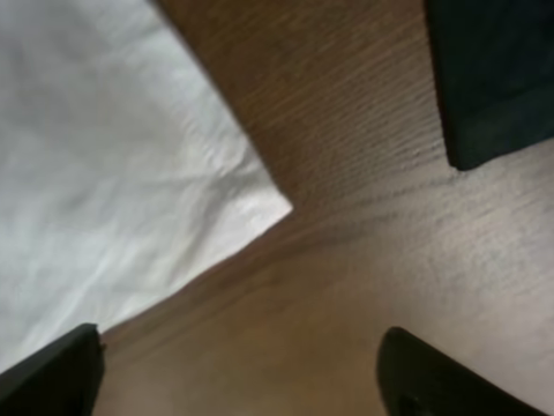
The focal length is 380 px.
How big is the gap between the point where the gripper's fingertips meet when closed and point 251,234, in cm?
8.3

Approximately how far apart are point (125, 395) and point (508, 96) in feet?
0.787

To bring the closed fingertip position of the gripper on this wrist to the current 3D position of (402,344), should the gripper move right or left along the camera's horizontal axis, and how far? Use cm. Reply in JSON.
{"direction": "right", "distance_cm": 3.7}

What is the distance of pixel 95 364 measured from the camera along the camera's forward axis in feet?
0.289

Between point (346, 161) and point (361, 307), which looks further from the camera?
point (361, 307)

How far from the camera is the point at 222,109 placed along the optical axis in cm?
15.2

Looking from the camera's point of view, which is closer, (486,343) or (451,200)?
(451,200)

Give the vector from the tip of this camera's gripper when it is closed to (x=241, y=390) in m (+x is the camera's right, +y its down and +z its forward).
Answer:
(-0.011, 0.069, 0.117)

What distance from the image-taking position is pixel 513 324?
8.24 inches

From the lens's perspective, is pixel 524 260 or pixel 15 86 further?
pixel 524 260

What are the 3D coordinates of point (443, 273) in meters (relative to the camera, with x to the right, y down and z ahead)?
(0.082, 0.032, 0.193)

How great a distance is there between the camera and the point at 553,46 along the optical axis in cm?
15.2

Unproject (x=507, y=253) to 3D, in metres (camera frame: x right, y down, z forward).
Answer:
(0.111, 0.022, 0.192)

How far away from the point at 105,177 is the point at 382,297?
0.146 meters

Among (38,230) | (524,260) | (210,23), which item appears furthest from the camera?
(524,260)

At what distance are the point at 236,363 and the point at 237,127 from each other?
0.420 feet

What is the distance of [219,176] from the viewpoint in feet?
0.534

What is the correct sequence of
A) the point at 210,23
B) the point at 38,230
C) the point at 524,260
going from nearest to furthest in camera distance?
the point at 210,23
the point at 38,230
the point at 524,260

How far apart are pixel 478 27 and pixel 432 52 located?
0.017 metres

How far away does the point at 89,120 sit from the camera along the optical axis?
0.148 m

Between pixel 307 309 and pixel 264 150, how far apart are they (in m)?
0.086

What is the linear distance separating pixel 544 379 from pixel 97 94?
278 mm

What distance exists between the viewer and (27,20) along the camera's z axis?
0.432 feet

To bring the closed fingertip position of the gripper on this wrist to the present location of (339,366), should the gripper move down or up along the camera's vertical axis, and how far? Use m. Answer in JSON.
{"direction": "down", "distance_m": 0.053}

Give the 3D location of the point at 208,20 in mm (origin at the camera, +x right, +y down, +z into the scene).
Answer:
(-26, -71, 139)

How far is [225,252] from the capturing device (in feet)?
0.582

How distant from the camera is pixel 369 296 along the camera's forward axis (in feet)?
0.638
